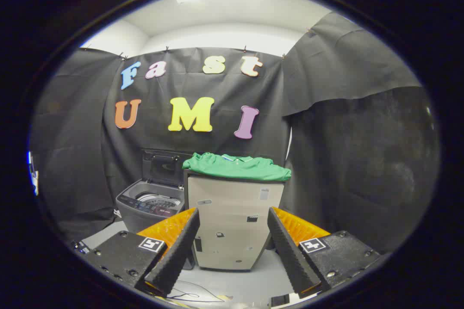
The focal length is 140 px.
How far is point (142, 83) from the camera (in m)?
0.891
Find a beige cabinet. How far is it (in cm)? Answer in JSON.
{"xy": [233, 223], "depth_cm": 52.5}
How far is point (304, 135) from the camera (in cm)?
84.5
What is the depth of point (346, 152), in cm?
48.7
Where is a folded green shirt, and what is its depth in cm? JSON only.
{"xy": [237, 167], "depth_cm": 56.2}
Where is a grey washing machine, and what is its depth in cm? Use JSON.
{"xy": [150, 205], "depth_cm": 53.3}
